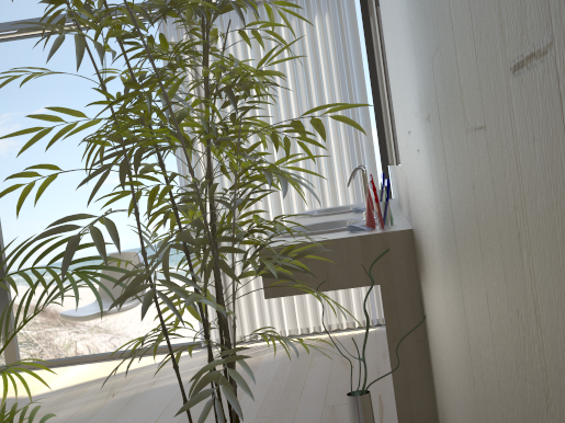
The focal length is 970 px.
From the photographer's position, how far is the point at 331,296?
5861mm

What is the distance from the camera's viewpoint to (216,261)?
2269 millimetres

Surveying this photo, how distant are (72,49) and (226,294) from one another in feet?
36.6

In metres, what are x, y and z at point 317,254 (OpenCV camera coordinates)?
(0.12, 0.15, 3.32)

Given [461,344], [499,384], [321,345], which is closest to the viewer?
[499,384]

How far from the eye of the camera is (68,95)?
16.1m

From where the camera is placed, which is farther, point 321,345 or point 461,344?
point 321,345

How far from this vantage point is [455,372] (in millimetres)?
1901

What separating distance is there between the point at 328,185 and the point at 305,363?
1.18 meters

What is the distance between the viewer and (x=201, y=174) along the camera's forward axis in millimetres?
5843

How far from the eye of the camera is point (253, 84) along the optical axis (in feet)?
7.48

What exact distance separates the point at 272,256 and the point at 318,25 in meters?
3.84

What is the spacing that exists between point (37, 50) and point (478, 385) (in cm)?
1550

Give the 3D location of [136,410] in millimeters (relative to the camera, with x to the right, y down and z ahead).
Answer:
(-682, 933, 4611)

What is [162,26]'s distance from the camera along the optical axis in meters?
5.85

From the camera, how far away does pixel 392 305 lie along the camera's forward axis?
3.30m

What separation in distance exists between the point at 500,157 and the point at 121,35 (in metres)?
1.41

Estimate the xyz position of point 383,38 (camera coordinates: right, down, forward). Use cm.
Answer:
(40, -69, 384)

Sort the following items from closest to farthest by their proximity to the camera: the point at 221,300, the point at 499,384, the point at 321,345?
1. the point at 499,384
2. the point at 221,300
3. the point at 321,345

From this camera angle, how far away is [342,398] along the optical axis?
4273 millimetres

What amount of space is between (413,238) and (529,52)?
2.68 meters

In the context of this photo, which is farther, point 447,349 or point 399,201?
point 399,201

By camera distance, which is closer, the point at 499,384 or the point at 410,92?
the point at 499,384
